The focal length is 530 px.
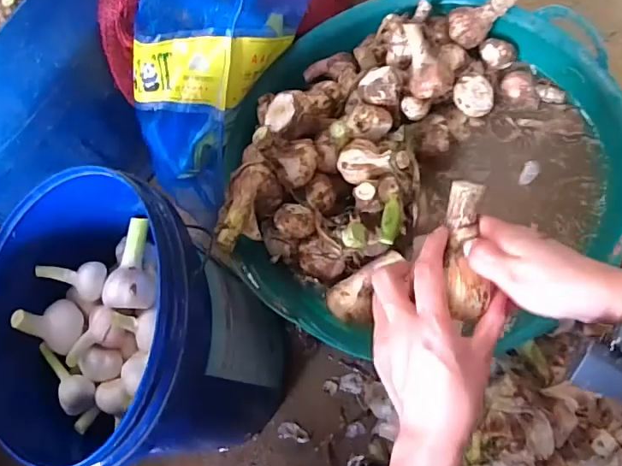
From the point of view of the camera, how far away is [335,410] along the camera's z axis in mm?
732

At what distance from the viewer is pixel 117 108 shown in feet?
2.606

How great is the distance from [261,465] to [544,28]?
2.502 ft

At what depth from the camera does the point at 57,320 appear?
0.602 meters

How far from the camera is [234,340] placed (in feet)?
1.906

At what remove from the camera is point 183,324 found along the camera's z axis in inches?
17.89

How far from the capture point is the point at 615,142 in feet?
1.955

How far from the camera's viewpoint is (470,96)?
0.687m

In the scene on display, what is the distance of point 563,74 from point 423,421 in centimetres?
58.0

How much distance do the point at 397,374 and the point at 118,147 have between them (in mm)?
658

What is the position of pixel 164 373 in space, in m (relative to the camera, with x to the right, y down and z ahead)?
(-0.134, 0.116, 0.441)

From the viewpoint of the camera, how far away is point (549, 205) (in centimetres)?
65.0

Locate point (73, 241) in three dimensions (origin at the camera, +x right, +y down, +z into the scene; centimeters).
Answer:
(-31.1, 0.1, 63.1)

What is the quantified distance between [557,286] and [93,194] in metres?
0.547

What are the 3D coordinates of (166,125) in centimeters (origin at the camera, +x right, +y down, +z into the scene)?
(-23.9, -17.3, 81.7)

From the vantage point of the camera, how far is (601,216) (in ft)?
1.975
